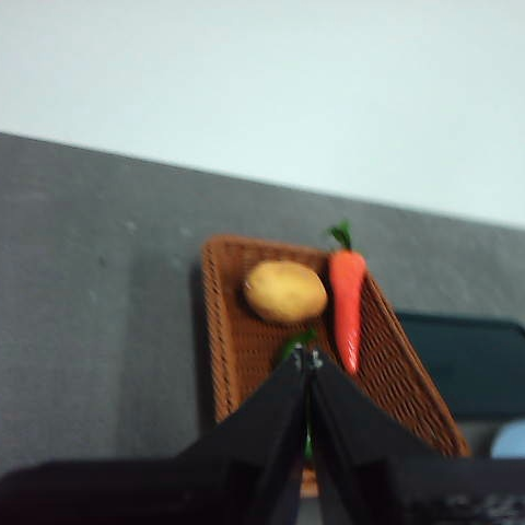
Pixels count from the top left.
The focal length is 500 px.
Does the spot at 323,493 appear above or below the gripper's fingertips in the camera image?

below

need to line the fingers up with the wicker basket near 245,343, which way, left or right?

left

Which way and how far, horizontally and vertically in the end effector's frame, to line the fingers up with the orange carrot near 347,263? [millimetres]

right 42 / down 114

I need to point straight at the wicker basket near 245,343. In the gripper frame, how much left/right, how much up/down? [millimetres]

left 60 / down 166

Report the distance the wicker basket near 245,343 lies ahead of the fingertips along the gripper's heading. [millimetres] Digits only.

302

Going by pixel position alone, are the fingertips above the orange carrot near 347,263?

no

